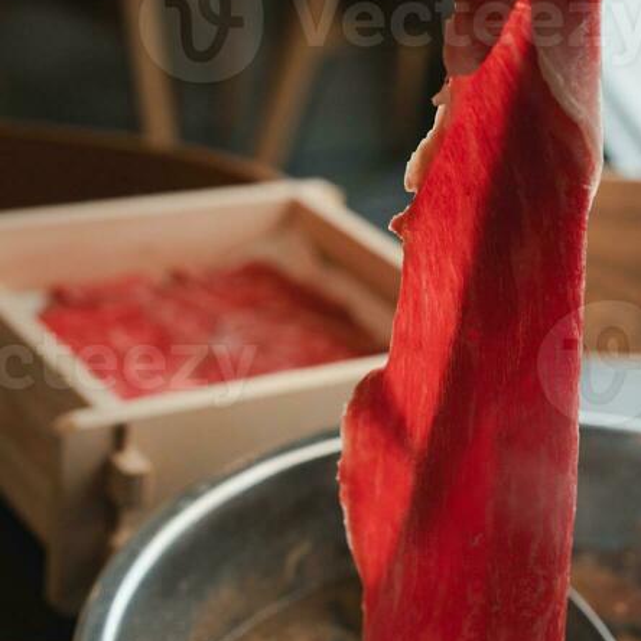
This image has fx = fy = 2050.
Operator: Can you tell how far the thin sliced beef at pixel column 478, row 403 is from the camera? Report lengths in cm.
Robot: 56 centimetres
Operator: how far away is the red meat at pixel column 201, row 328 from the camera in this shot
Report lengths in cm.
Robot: 75 centimetres
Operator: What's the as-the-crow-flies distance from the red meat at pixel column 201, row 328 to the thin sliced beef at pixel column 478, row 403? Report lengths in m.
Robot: 0.21 metres
